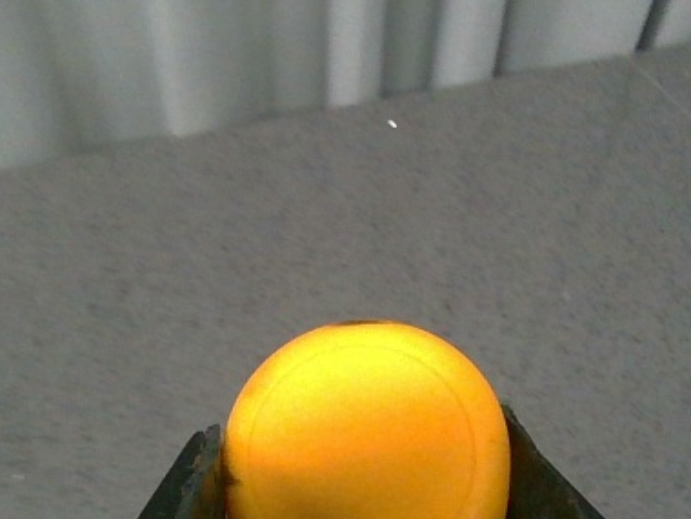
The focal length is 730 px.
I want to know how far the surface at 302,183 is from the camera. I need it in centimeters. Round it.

It's roughly 48 centimeters from the lens.

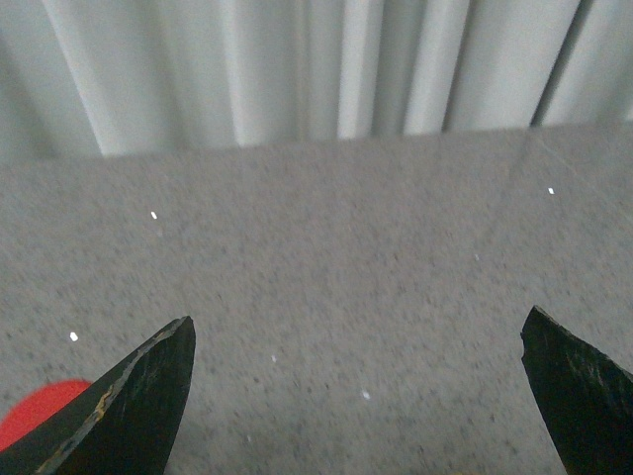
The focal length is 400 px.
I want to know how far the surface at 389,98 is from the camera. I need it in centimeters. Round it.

It's roughly 45 centimeters from the lens.

